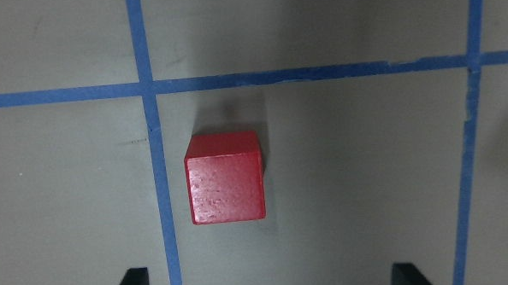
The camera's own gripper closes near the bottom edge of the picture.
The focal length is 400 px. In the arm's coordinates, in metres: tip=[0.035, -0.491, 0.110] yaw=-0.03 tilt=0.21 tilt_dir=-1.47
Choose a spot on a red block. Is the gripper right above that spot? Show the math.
Red block: at (223, 162)
Where the gripper would land: (254, 194)
Error right in the image ≈ -0.017 m
Error up in the image ≈ 0.020 m
Image right, in the arm's axes = (cos(yaw), sin(yaw)) = (cos(-0.03), sin(-0.03)) = (1.000, -0.030)
Image up, in the arm's axes = (-sin(yaw), cos(yaw)) = (0.030, 1.000)
Move = error right × image right + error up × image up = -0.017 × (1.000, -0.030) + 0.020 × (0.030, 1.000) = (-0.016, 0.021) m
New position = tip + move = (0.035, -0.491) + (-0.016, 0.021) = (0.019, -0.470) m
Distance to move = √((-0.016)² + 0.021²) = 0.026 m
Lined up (within 0.02 m)? 0.026 ≥ 0.02, so no
